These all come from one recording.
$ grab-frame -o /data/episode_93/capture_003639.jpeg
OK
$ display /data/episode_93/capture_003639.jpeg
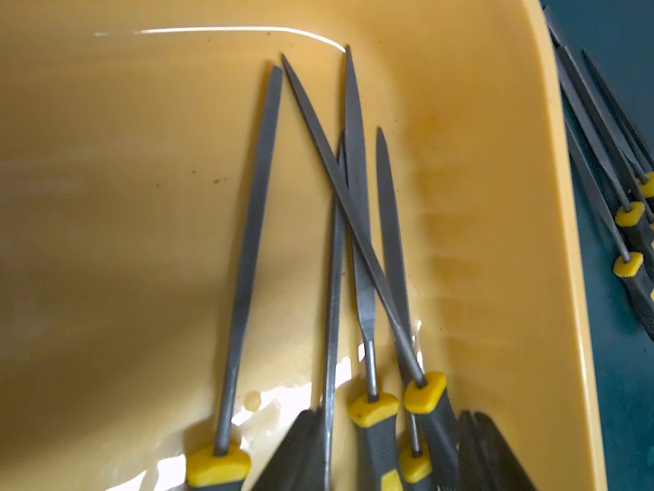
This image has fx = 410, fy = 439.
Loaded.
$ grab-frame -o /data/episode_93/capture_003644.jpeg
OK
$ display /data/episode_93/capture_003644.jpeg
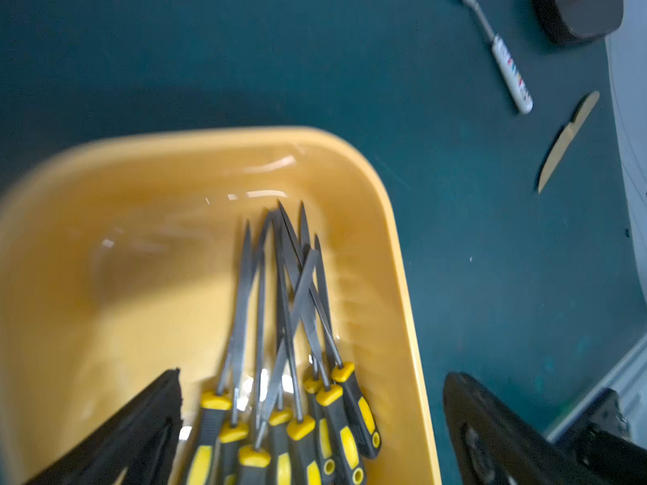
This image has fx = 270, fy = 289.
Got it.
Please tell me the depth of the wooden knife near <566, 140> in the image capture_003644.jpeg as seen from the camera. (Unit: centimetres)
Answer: 35.0 centimetres
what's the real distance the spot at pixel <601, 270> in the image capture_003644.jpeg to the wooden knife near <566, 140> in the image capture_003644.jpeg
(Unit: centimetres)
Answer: 18.3 centimetres
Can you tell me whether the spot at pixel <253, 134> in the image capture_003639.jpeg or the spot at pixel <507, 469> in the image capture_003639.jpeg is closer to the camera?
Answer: the spot at pixel <507, 469> in the image capture_003639.jpeg
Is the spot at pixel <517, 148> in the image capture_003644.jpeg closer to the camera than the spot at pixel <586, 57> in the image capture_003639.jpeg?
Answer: no
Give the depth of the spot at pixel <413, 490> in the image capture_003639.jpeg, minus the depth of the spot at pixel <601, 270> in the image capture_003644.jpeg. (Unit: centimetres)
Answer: -24.3 centimetres
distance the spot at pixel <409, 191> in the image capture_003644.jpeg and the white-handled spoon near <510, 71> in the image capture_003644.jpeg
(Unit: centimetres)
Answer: 19.2 centimetres
